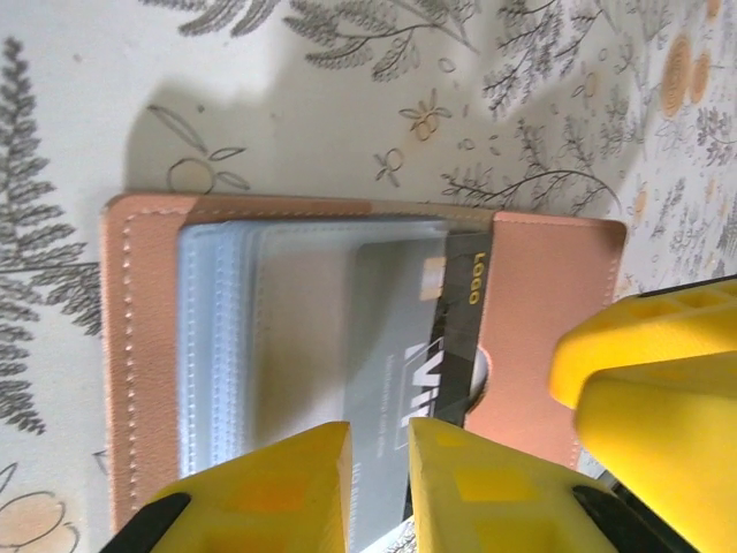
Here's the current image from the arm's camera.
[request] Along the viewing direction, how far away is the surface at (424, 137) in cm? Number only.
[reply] 12.1
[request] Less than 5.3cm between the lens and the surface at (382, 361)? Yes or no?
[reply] No
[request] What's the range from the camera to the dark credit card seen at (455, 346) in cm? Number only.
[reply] 12.9
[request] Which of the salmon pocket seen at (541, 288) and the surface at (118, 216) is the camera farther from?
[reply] salmon pocket seen at (541, 288)
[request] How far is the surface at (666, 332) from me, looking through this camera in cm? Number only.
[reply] 10.5
